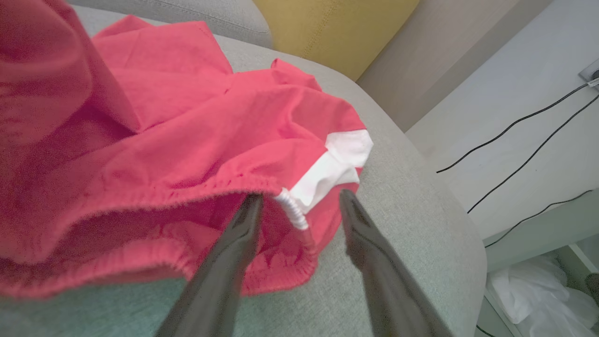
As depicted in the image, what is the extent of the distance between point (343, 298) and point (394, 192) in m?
0.18

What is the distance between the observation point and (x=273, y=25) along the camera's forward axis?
1.796ft

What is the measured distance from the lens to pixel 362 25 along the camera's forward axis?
24.24 inches

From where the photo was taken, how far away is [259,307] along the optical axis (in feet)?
0.41

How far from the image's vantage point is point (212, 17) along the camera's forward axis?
0.42 meters

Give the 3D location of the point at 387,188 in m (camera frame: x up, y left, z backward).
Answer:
(-0.013, -0.115, -0.299)

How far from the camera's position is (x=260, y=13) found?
547mm

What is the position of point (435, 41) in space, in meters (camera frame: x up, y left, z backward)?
(0.386, -0.382, -0.624)

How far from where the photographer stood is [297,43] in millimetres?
566

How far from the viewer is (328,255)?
179mm

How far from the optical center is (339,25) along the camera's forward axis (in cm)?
57.5

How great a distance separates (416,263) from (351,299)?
113 mm

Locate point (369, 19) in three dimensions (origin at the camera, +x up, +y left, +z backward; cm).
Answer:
(43.8, -19.2, -61.7)

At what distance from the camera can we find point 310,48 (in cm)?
58.9
